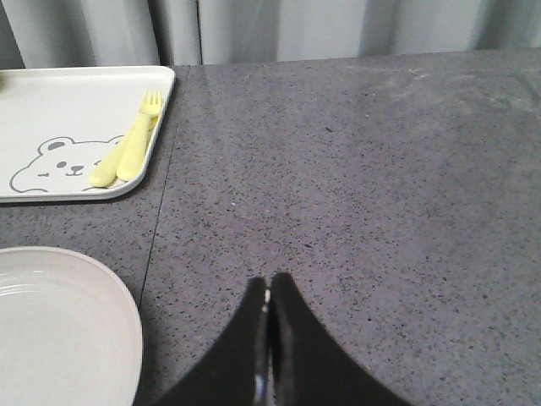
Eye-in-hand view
<question>distance from camera to the spot at pixel (224, 221)?
a: 43.3 inches b: 13.9 inches c: 24.6 inches d: 7.9 inches</question>
<answer>b: 13.9 inches</answer>
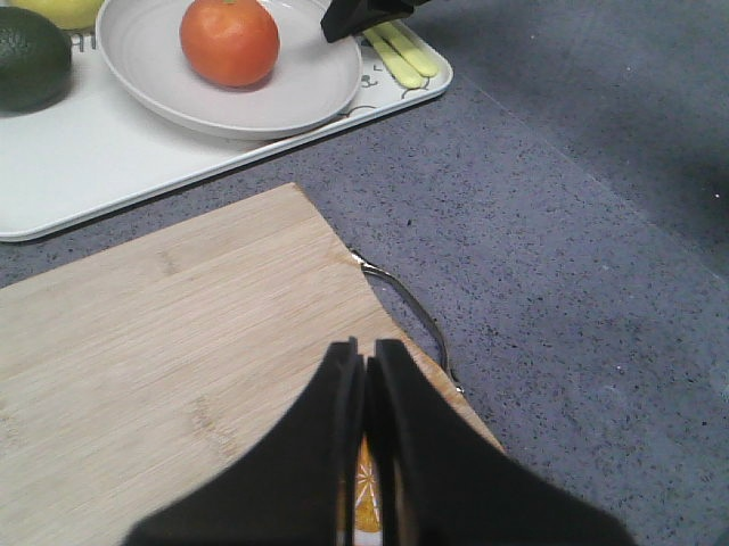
<question>distance from camera to the spot at pixel (478, 77)?
a: 40.8 inches b: 167.3 inches c: 20.2 inches d: 82.6 inches</question>
<answer>c: 20.2 inches</answer>
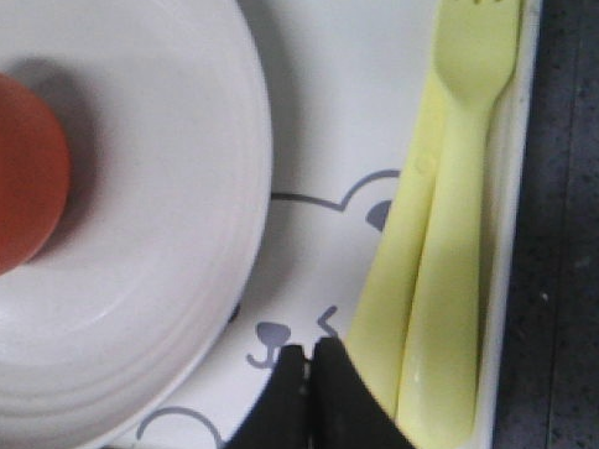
<question>distance from camera to the spot at pixel (228, 395)?
a: 13.5 inches b: 8.0 inches c: 37.8 inches d: 22.5 inches</question>
<answer>b: 8.0 inches</answer>
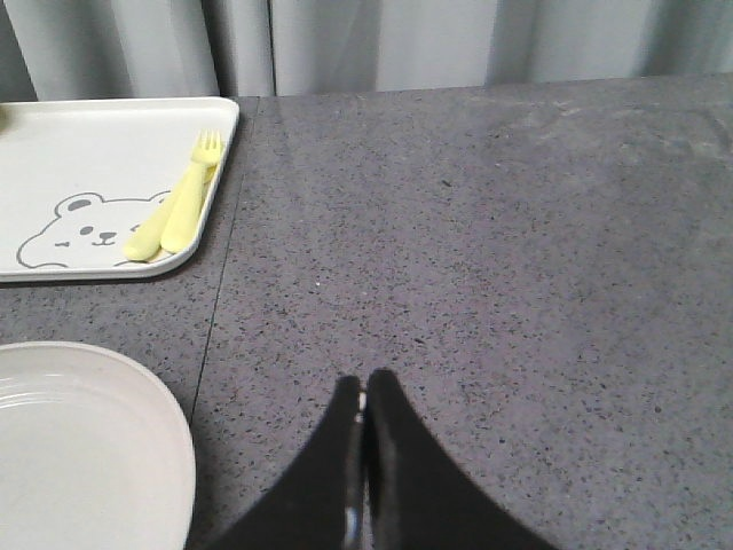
<question>distance from camera to the spot at pixel (323, 345)?
a: 13.0 inches b: 7.9 inches</question>
<answer>a: 13.0 inches</answer>
